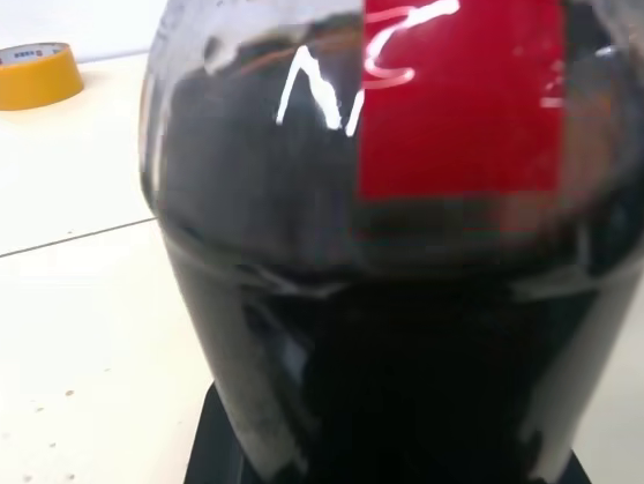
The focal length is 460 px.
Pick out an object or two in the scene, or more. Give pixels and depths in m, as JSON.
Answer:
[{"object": "drink", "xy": [406, 349], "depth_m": 0.098}]

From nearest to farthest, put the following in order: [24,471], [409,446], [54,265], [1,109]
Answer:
[409,446] → [24,471] → [54,265] → [1,109]

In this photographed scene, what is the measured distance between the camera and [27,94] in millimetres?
403

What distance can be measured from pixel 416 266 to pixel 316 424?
1.86 inches

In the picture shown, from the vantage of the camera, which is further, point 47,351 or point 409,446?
point 47,351

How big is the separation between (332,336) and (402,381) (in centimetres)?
1.8

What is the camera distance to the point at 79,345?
0.182 meters

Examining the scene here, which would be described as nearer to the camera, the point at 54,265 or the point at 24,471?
the point at 24,471

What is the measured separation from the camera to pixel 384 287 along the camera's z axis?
0.358 ft

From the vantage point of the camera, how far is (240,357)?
112 millimetres

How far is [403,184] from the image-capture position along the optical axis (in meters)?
0.132

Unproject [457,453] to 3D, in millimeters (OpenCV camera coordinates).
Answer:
(25, 39, 84)

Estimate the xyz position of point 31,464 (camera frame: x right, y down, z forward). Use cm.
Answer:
(-9.4, 7.2, 14.3)

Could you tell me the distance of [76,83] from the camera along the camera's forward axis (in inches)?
17.24

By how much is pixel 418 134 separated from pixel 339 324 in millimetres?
68

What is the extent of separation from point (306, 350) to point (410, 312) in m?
0.025

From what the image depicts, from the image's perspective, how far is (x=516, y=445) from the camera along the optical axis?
91 millimetres

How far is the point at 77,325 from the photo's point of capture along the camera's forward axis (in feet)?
0.629
